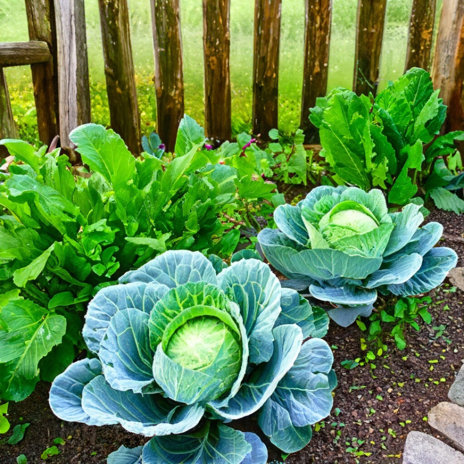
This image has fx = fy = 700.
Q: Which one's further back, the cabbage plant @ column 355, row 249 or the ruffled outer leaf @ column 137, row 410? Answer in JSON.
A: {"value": "cabbage plant"}
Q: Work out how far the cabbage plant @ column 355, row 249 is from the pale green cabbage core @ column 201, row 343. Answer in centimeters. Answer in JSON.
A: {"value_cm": 51.8}
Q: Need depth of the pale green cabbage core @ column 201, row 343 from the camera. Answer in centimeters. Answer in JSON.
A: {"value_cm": 125.4}
